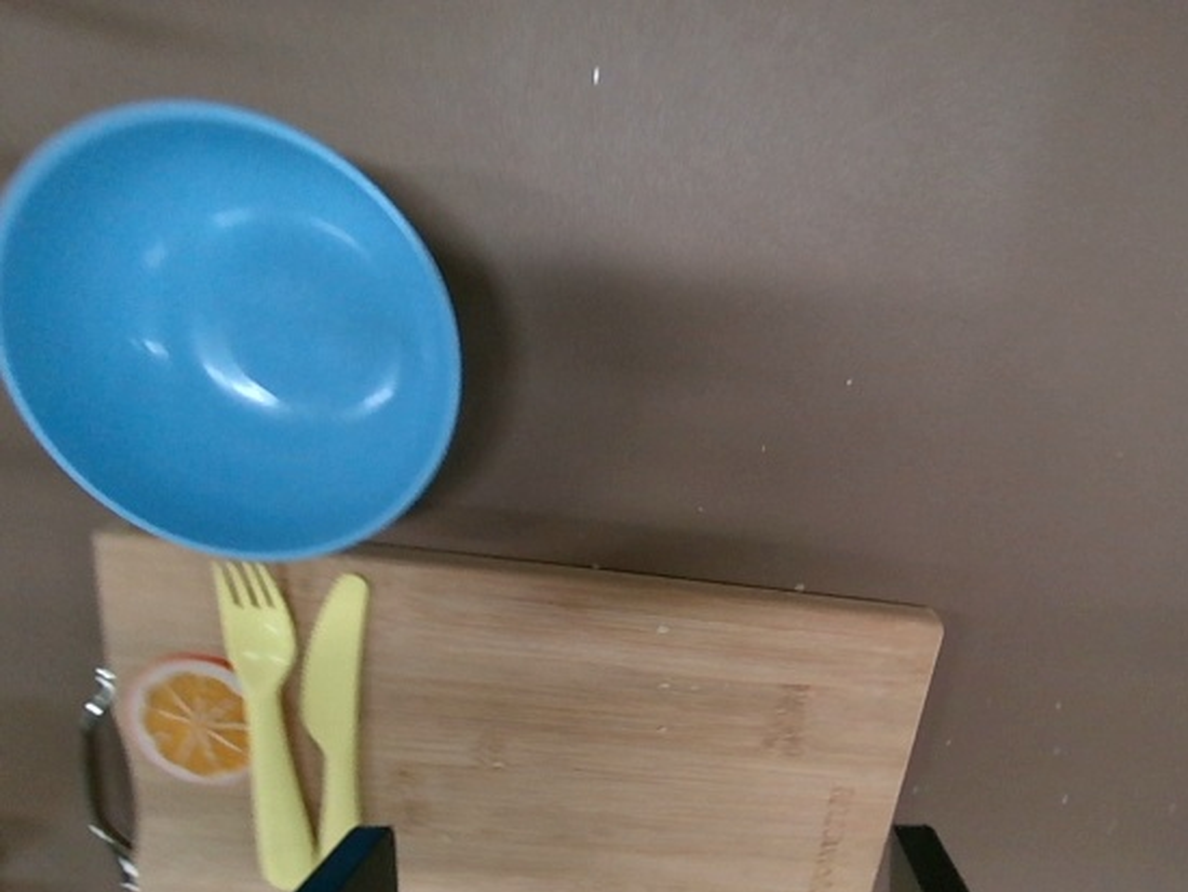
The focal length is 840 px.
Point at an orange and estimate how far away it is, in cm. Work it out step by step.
Position in the image: (184, 707)
Opposite edges: (128, 719), (245, 719)
Apparent span = 245 - 128 = 117 px
True span ≈ 4.6 cm
Depth = focal length × true span / apparent span = 840 × 4.6 / 117 = 33.0 cm
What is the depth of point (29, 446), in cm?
30.5
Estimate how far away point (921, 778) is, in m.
0.39
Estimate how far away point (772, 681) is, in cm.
34.6
